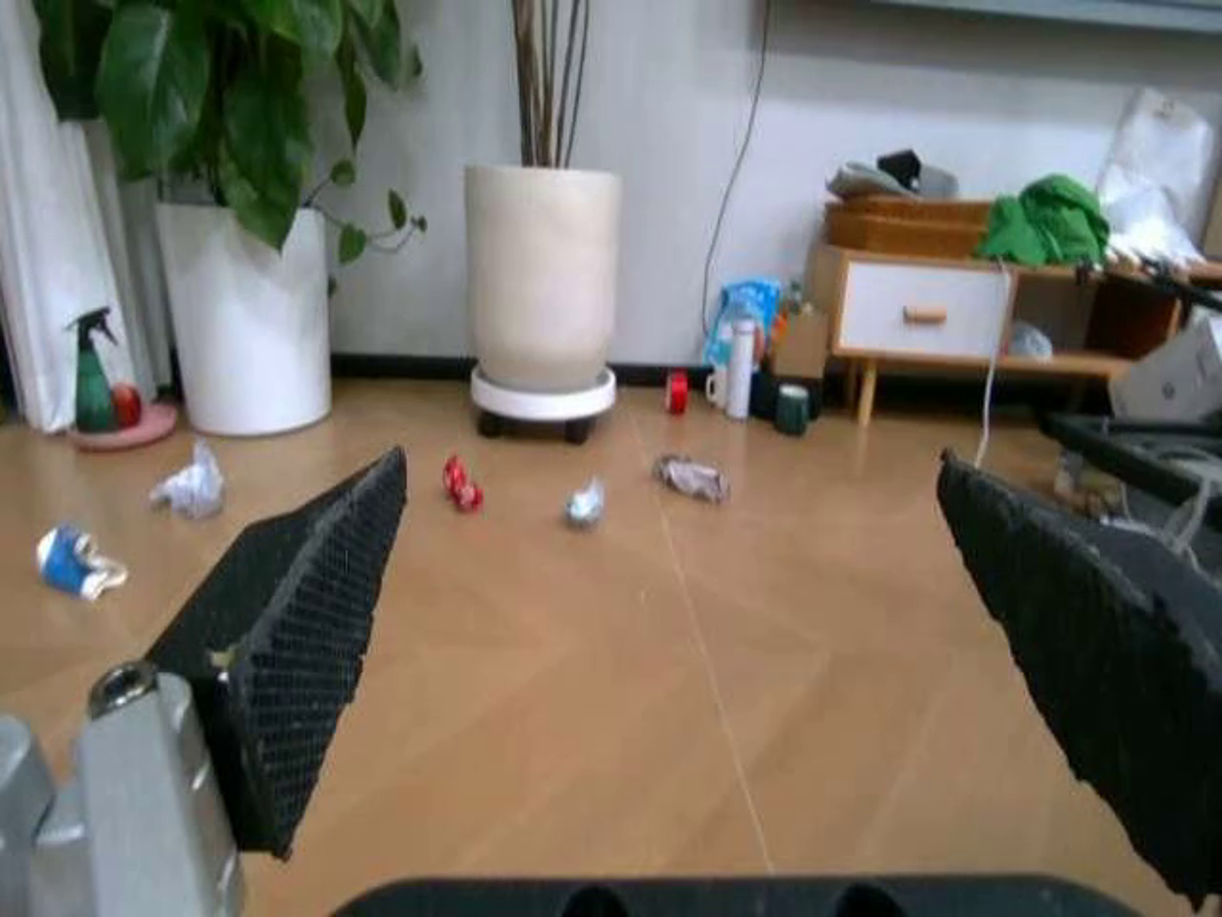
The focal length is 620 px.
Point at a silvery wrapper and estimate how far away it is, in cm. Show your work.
Position in the image: (690, 478)
Opposite edges: (654, 466), (726, 490)
Apparent size = sqrt((726 - 654)^2 + (490 - 466)^2) = 76 px
Real size ≈ 17.3 cm
Distance from the camera = focal length * real size / apparent size = 620 * 17.3 / 76 = 141.1 cm
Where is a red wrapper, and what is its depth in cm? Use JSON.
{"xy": [459, 482], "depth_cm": 126.0}
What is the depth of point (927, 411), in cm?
201.5
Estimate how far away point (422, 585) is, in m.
1.017
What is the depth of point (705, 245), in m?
1.995
